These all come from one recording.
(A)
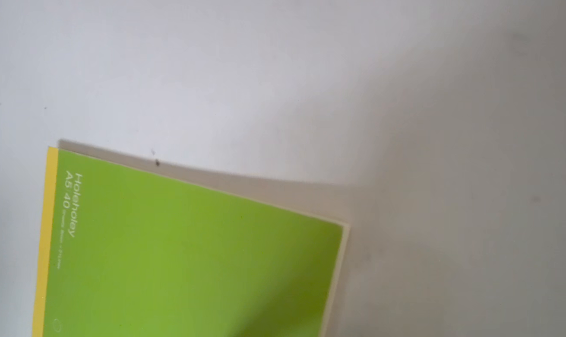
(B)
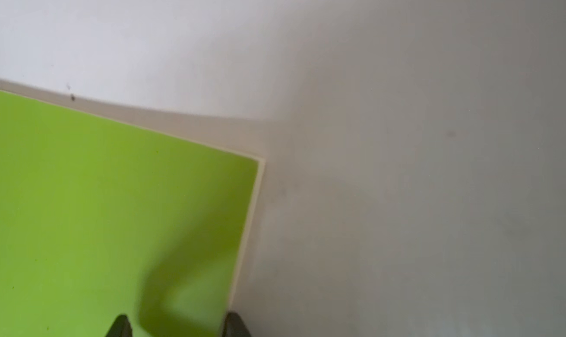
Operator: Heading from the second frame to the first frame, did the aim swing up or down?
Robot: Up.
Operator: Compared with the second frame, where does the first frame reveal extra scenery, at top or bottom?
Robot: Top.
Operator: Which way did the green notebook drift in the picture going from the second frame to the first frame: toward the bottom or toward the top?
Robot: Toward the bottom.
